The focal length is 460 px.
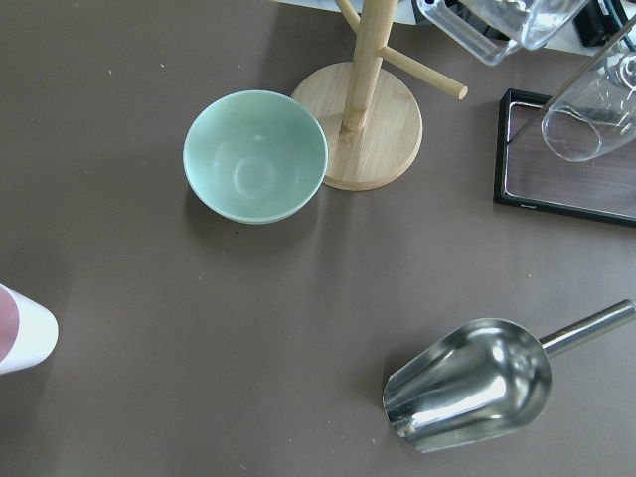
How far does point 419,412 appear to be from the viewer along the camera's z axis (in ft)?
1.357

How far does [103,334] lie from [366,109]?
0.333 m

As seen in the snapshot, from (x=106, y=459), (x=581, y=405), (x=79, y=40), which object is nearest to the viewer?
(x=106, y=459)

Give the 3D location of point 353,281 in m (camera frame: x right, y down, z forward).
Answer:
(0.034, 0.045, 0.461)

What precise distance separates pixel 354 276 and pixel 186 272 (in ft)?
0.547

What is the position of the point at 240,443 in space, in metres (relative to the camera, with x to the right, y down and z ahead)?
(-0.071, 0.186, 0.414)

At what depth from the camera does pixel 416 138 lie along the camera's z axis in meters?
0.496

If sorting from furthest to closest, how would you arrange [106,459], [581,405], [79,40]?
[79,40] → [581,405] → [106,459]

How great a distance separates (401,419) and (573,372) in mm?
180

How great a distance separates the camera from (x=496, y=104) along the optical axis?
0.526 meters

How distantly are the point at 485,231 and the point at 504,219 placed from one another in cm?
2.6

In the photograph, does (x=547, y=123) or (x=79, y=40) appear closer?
(x=547, y=123)

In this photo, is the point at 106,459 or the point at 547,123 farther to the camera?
the point at 547,123

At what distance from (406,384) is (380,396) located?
1.25 inches

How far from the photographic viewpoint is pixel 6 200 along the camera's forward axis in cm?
46.4

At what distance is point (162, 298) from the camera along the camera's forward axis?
1.463ft

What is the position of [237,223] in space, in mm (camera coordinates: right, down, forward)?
(-84, -14, 471)

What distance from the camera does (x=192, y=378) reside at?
0.427 meters

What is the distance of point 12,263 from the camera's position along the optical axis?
44.7 centimetres

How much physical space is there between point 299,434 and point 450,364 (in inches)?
5.96

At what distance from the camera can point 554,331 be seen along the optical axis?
459mm

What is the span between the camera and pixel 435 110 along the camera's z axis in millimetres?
519

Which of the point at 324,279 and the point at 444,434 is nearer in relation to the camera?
the point at 444,434
